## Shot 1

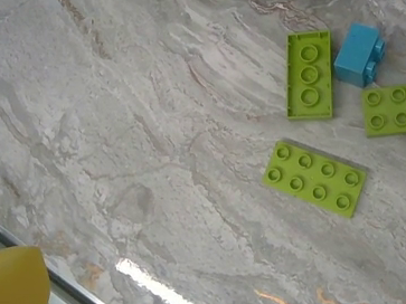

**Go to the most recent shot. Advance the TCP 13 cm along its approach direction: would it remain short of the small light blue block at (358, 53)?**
Yes

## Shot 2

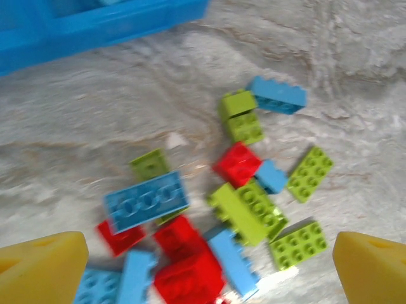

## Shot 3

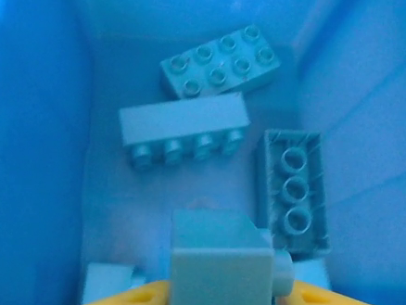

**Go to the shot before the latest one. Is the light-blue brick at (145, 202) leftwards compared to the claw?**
Yes

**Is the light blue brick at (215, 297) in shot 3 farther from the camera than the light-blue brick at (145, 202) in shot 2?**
No

